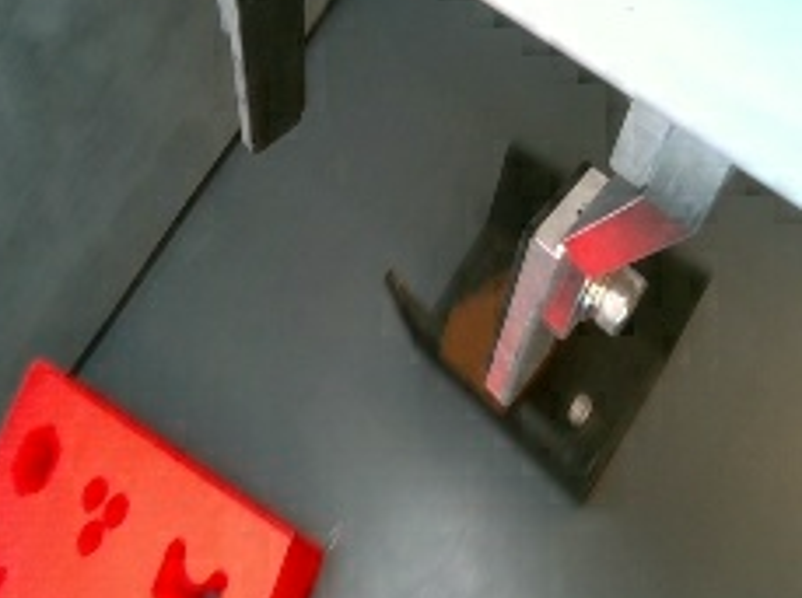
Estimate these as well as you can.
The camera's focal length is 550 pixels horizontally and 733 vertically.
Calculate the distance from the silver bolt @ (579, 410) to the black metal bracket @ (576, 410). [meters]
0.002 meters.
